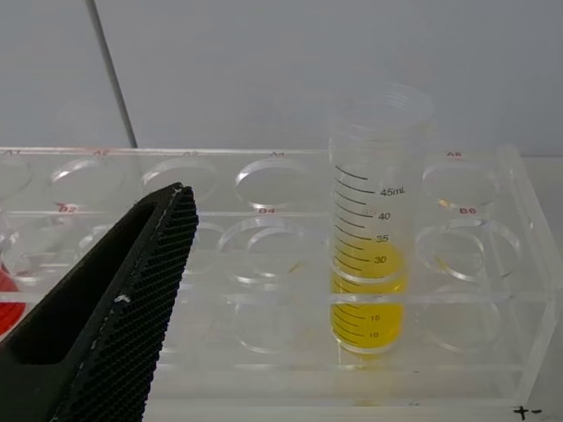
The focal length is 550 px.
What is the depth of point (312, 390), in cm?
22.6
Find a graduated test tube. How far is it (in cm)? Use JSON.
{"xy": [381, 127], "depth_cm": 14.5}
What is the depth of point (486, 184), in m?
0.22
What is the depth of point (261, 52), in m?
0.31
